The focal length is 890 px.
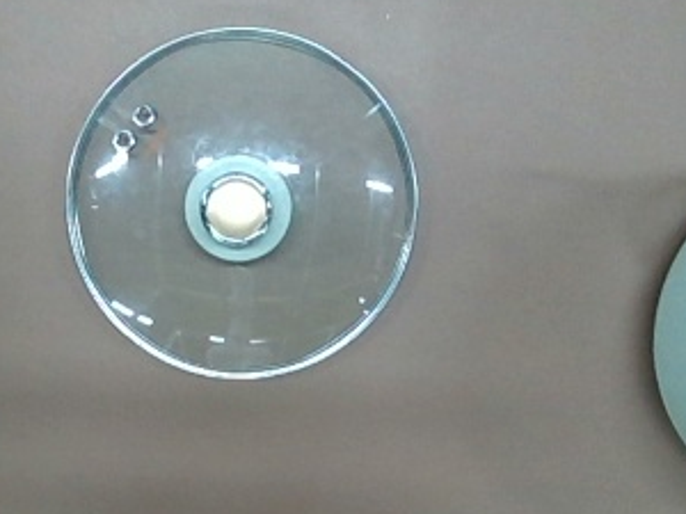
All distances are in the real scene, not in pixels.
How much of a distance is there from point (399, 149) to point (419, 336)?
0.13m

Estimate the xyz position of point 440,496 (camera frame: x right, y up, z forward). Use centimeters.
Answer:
(6.9, -17.3, 64.0)

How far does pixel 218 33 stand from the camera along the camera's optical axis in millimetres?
600

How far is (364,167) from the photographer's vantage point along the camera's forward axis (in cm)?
61.8

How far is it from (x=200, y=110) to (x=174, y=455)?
24.3cm

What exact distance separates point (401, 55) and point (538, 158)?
0.385 feet

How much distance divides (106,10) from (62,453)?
0.31m

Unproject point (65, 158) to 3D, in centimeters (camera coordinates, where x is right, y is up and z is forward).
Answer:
(-19.1, 6.8, 59.7)

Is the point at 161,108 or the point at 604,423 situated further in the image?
the point at 604,423

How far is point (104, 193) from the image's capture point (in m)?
0.60

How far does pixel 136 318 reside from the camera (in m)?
0.61

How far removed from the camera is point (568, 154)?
0.63 meters

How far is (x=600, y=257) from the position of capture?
2.098ft

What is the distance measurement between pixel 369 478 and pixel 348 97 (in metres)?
0.27

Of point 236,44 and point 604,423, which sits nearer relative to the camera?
point 236,44

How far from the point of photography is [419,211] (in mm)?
625

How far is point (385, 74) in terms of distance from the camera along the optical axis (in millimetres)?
615

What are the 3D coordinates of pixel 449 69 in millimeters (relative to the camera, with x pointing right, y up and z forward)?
(70, 126, 620)

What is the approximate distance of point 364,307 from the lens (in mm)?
624

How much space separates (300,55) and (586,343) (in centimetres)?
28.2
